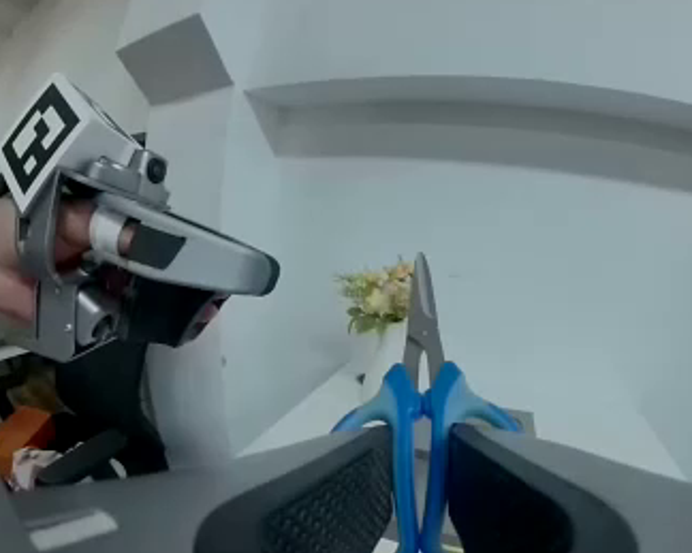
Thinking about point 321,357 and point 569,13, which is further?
point 321,357

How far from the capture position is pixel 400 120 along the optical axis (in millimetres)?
787

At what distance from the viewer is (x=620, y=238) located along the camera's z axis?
1.877ft

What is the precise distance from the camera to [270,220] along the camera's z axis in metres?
1.000

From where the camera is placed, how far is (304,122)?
3.017 ft

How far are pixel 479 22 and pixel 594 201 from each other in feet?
1.586

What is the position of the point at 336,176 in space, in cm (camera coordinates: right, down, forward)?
(-3.3, -28.0, 89.3)

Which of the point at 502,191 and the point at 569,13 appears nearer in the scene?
the point at 569,13

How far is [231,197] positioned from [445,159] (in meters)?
0.569

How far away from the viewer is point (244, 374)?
3.213 feet

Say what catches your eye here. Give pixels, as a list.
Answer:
- scissors [421, 381]

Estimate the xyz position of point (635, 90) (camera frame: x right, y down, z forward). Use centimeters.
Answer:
(53.0, -36.9, 40.1)

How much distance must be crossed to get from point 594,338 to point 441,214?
0.505 metres

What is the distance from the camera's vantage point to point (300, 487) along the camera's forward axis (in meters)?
0.075

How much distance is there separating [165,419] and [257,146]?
3.269 feet

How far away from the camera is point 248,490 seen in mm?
71

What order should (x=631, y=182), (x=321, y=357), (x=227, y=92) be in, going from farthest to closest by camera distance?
(x=321, y=357), (x=227, y=92), (x=631, y=182)

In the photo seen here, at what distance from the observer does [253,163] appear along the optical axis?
90.7 cm
